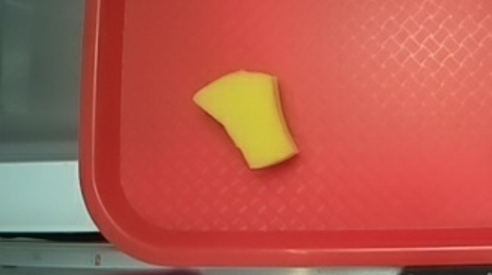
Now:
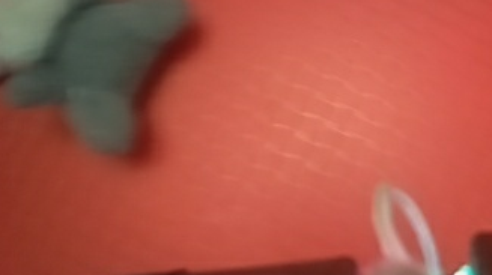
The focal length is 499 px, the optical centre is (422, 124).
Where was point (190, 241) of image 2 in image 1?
[409, 17]
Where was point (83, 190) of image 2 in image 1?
out of view
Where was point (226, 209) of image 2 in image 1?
[434, 7]
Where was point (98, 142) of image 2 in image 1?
out of view
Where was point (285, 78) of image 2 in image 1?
out of view
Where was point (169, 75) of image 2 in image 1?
out of view
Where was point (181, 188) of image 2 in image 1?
out of view
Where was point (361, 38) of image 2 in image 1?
out of view
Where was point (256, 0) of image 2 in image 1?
out of view
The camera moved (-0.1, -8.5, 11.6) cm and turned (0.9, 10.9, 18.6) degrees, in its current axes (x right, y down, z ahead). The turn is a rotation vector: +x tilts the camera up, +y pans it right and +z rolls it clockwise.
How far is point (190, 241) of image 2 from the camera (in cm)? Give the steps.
Same point in image 1: (409, 17)
Lens distortion: too large to triangulate
Depth ≈ 17.1 cm
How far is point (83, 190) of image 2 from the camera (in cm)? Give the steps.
Same point in image 1: out of view, so can't triangulate
Depth ≈ 16.6 cm
